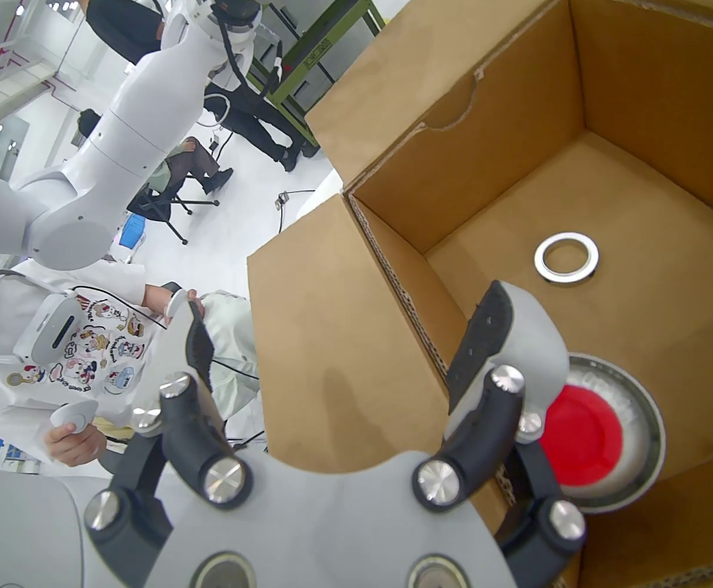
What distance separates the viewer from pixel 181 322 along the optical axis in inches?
3.91

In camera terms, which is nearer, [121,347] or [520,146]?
[520,146]

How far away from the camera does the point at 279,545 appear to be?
4.7 cm

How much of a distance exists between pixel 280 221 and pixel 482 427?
1.799m

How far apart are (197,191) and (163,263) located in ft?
2.506

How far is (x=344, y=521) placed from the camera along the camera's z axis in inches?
1.99

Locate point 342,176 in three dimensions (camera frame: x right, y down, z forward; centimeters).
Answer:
(-1.6, -11.4, 27.1)

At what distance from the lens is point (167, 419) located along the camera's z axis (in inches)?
2.66

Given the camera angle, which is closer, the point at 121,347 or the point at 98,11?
the point at 121,347

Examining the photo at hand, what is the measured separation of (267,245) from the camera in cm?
28.8

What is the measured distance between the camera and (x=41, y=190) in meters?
0.297

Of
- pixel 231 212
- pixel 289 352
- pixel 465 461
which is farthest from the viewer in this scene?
pixel 231 212

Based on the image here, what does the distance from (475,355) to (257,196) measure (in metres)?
2.175

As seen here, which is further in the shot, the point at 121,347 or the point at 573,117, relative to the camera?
the point at 121,347

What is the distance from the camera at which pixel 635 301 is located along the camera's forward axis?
23.0cm

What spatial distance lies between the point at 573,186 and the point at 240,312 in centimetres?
58.8

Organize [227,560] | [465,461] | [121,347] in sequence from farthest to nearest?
[121,347] > [465,461] > [227,560]

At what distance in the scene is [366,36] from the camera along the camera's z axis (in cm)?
147.9

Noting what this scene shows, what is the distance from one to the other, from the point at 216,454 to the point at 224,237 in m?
2.297

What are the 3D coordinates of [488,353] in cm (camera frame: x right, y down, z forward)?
(3.9, 1.8, 8.8)

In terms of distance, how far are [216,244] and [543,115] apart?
2.251 meters

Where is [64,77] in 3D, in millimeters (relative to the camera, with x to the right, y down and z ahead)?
(-4197, -3123, 3401)

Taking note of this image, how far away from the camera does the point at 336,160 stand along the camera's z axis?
0.920 feet
